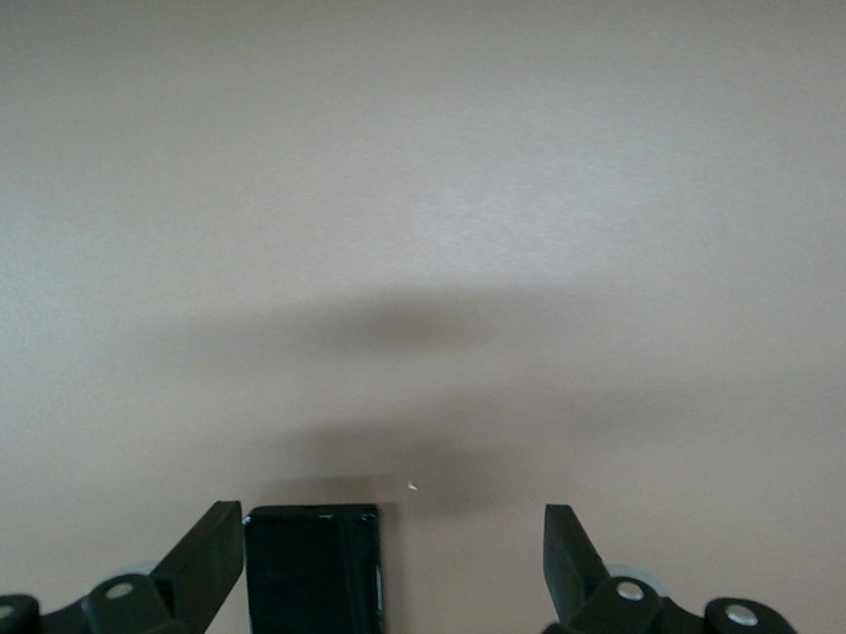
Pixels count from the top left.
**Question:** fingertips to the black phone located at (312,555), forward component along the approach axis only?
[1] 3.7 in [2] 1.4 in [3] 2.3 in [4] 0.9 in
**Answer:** [1]

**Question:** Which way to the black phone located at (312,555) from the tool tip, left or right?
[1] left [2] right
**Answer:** [1]

